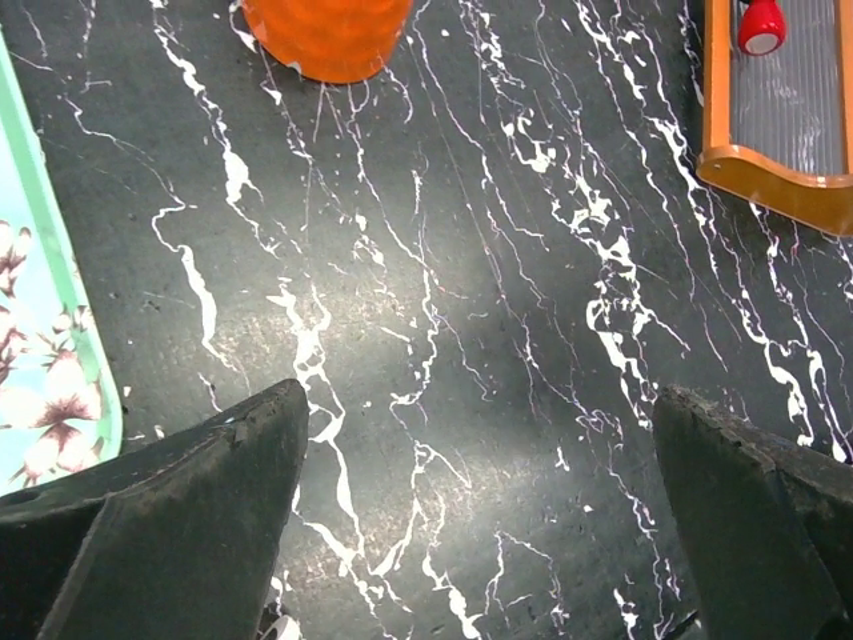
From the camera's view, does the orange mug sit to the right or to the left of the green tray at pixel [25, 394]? right
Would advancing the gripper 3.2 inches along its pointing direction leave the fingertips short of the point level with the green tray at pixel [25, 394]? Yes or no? no
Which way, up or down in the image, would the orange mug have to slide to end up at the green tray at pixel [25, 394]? down
